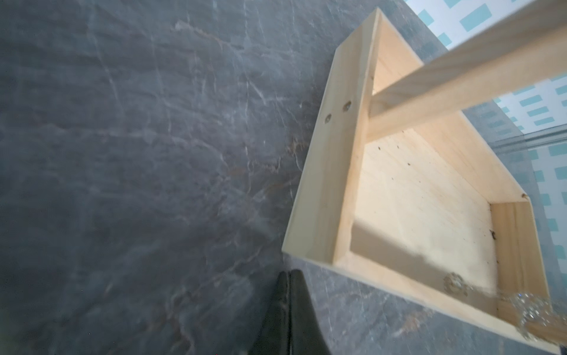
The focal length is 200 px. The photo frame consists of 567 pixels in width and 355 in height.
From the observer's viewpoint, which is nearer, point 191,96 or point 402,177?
point 191,96

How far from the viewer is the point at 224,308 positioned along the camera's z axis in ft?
0.270

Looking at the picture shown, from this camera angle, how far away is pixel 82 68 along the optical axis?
0.243 feet

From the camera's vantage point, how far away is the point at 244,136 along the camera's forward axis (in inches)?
4.06

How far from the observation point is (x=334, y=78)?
13.7cm

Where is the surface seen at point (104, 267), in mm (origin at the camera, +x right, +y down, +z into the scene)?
(-61, 30, 67)

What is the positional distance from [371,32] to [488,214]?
27.6 cm

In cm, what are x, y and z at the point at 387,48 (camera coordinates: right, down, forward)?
(7.2, -8.1, 14.0)

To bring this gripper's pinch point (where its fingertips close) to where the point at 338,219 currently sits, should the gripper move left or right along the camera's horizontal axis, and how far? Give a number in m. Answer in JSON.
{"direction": "right", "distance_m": 0.020}

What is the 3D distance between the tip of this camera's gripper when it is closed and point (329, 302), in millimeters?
32

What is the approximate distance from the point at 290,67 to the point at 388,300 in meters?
0.160

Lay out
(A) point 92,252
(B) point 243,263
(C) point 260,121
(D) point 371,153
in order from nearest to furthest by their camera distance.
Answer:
(A) point 92,252, (B) point 243,263, (C) point 260,121, (D) point 371,153

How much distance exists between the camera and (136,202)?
74mm

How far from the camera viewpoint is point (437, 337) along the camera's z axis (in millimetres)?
154

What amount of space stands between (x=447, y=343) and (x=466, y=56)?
0.202m

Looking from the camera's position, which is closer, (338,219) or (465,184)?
(338,219)

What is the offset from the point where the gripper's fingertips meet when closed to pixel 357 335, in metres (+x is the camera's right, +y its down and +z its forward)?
(0.041, 0.038, 0.019)

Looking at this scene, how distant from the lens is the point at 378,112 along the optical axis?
93 millimetres

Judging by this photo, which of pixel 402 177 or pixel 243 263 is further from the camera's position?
pixel 402 177

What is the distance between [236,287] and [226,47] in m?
0.113

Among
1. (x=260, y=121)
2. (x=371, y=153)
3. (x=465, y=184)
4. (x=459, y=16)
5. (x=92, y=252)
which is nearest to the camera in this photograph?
(x=92, y=252)

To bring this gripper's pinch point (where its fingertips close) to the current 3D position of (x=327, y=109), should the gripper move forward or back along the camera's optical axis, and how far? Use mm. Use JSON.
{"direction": "forward", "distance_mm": 31}

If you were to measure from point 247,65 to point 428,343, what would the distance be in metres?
0.221

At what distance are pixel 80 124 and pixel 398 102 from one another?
0.123 meters

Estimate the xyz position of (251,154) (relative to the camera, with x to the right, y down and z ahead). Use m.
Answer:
(-0.018, -0.009, 0.103)

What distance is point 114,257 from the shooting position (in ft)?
0.224

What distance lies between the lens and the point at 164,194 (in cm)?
8.0
